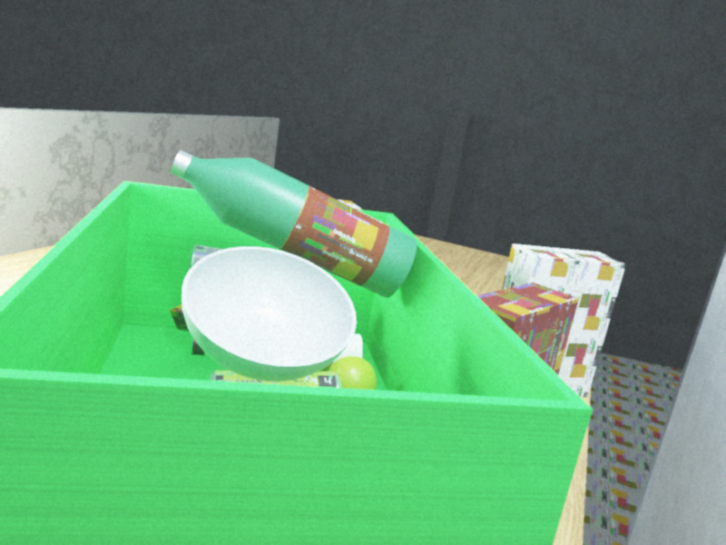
What's the z-distance of the bottle seen at (301, 221) from the camera, in millimetres? Number only.

739

The bowl seen at (267, 313) is how far from the camera, in millimetres? Number only.

647

Depth to the spot at pixel (93, 344), please. Report lengths in millimetres. Number only.

728

What is the direct line distance between the bowl seen at (267, 313) and the bottle seen at (301, 221), in millimetres? Number only.

142

